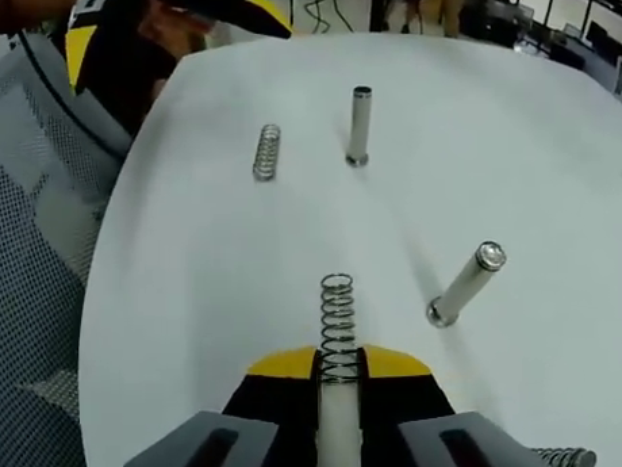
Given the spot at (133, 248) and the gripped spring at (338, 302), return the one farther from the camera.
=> Looks like the spot at (133, 248).
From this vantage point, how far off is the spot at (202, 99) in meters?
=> 0.290 metres, roughly.
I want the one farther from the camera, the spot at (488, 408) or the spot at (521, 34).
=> The spot at (521, 34) is deeper.
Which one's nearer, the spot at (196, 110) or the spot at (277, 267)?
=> Pretty sure it's the spot at (277, 267).
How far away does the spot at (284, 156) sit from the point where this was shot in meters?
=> The spot at (284, 156) sits about 0.213 metres away.
